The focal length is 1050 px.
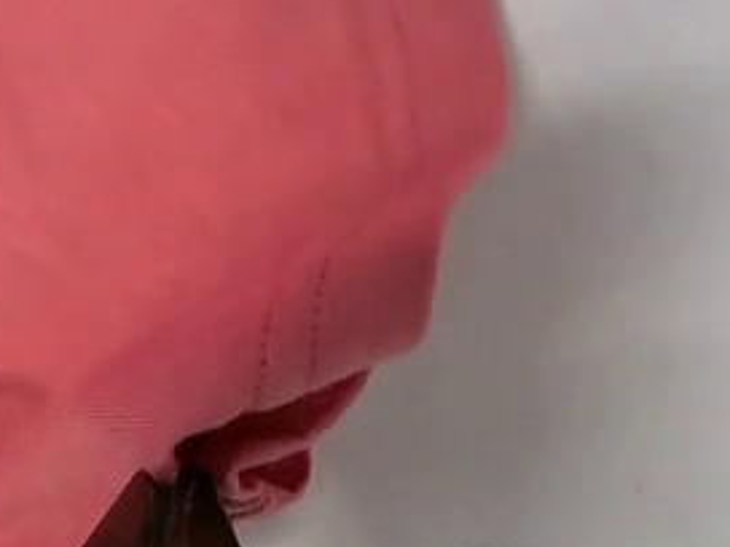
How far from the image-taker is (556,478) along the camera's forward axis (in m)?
0.19

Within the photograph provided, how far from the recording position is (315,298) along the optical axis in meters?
0.17

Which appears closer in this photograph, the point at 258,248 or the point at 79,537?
the point at 258,248

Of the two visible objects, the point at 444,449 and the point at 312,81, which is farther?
the point at 444,449

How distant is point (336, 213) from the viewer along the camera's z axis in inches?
6.58

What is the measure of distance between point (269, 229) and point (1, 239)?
4.6 centimetres

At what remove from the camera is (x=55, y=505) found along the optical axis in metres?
0.19

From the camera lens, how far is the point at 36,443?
7.25 inches

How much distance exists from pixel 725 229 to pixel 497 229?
3.4 centimetres

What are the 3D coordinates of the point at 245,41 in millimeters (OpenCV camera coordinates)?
(-18, -34, 158)

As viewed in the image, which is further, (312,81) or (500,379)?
(500,379)

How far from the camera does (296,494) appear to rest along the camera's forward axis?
0.611ft

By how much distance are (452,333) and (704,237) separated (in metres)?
0.04

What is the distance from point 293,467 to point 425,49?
0.07 metres

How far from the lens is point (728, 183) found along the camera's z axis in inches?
6.54

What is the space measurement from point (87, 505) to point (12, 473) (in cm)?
1.5

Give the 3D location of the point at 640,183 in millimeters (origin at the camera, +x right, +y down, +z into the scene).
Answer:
(41, -13, 167)

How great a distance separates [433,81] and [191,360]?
59 mm

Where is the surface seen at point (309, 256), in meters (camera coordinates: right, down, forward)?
(-0.009, -0.003, 0.170)

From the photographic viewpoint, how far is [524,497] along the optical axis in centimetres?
18.9

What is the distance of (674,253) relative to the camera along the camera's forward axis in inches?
6.72
